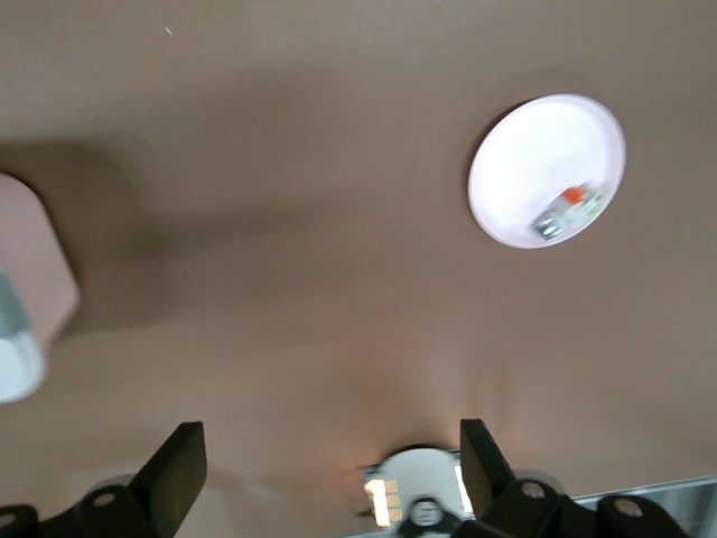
Compare the depth of the spot at pixel (178,354) and the spot at pixel (380,53); which is closer to the camera?
the spot at pixel (380,53)
What depth would a depth sensor at the camera report for the spot at pixel (341,164)? A rough figure will do.
roughly 51 centimetres
How much distance lies between the spot at pixel (380,53) and the spot at pixel (645,149), point to point? A rough figure will do.
roughly 34 centimetres
i need the depth for the spot at pixel (102,136)
A rough figure will do.
roughly 48 centimetres
Straight-line distance, the spot at pixel (341,164) to the spot at pixel (410,24)? A rough figure will do.
roughly 16 centimetres
How far into the scene is the spot at pixel (410,24), counting from the camera? A rough figure will do.
roughly 45 centimetres
